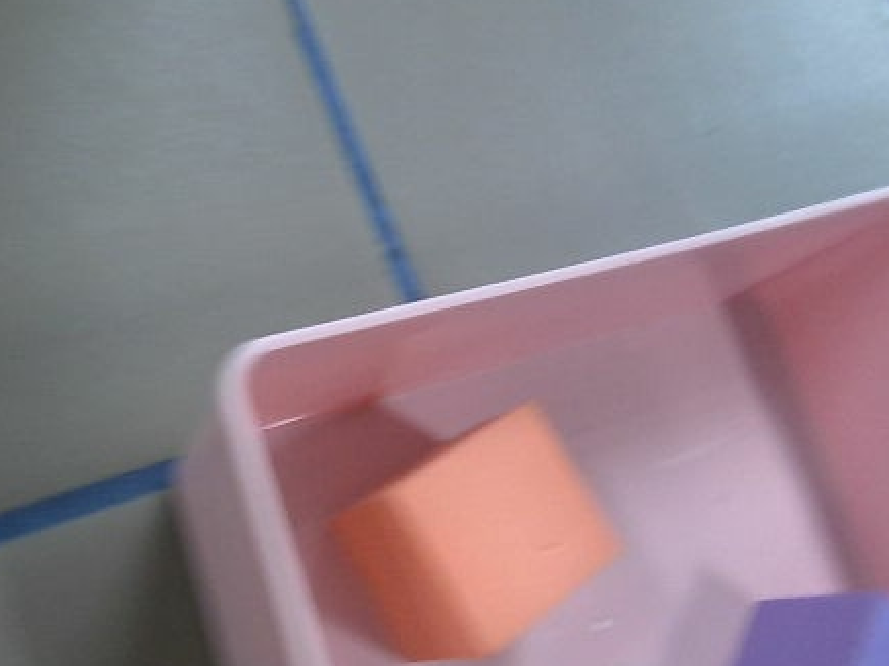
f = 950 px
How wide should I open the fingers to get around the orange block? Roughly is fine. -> Somewhere near 3 in.
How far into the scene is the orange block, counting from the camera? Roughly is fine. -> Looks like 12 in.
